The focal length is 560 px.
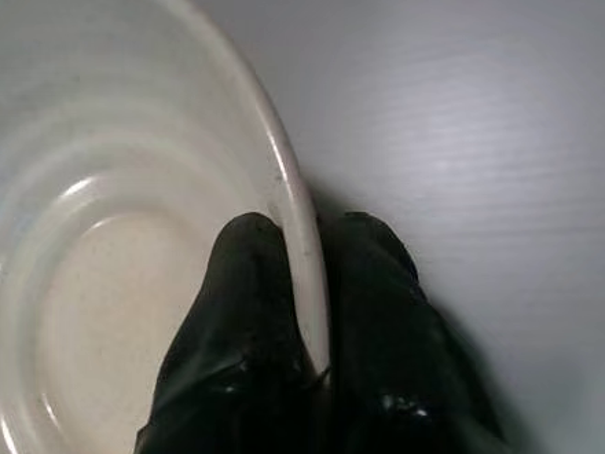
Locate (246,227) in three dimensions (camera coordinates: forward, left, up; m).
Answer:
(0.078, 0.008, 0.000)

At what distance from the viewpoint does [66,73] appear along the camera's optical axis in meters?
0.127

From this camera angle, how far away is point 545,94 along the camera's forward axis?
145mm

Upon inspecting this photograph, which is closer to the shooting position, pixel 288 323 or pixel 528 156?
pixel 288 323

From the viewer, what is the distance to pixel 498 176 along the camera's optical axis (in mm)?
148

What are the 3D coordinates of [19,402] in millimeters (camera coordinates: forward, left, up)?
(147, 76, -47)

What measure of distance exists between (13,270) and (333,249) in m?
0.112

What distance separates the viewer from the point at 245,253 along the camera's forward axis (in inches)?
2.88

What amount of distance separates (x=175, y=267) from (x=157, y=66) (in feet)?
0.154

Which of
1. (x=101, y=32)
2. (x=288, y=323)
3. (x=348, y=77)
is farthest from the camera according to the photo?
(x=348, y=77)

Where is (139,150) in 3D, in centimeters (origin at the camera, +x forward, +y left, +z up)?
(13.3, 4.0, 1.9)

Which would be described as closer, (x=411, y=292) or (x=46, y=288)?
(x=411, y=292)

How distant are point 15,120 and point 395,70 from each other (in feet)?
0.344

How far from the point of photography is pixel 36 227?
148 mm

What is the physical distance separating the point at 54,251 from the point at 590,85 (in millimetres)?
144

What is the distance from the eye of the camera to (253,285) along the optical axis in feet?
0.225

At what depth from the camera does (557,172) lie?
0.464 feet

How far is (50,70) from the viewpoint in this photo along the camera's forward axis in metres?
0.127

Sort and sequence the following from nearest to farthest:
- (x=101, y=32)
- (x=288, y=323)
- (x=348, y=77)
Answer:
1. (x=288, y=323)
2. (x=101, y=32)
3. (x=348, y=77)

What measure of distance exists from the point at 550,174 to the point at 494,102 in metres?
0.024

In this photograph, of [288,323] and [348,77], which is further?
[348,77]

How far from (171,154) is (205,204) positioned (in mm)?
15

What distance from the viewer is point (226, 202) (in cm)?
12.0
